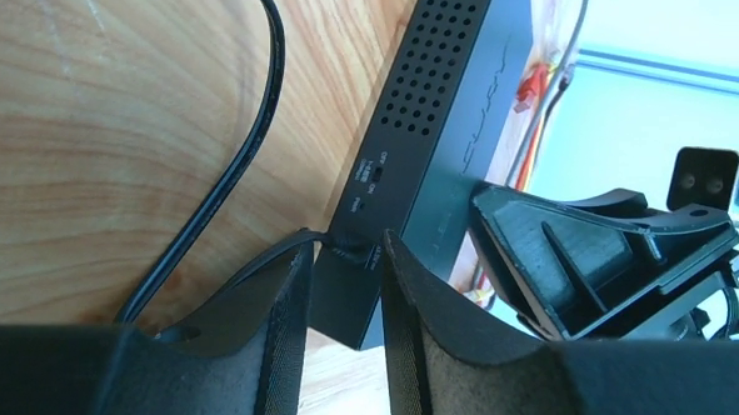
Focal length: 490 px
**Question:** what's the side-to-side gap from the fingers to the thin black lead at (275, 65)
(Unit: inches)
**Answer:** Left: 0.6 inches.

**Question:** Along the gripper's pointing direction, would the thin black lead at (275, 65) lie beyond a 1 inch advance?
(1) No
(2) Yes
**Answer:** 1

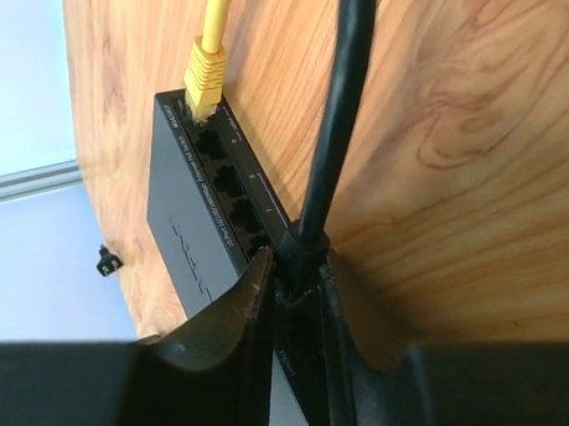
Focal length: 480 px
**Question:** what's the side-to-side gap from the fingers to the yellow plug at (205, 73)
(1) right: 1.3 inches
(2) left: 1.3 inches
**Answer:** 2

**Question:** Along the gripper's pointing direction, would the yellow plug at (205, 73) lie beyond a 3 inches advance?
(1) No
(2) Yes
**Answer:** 1

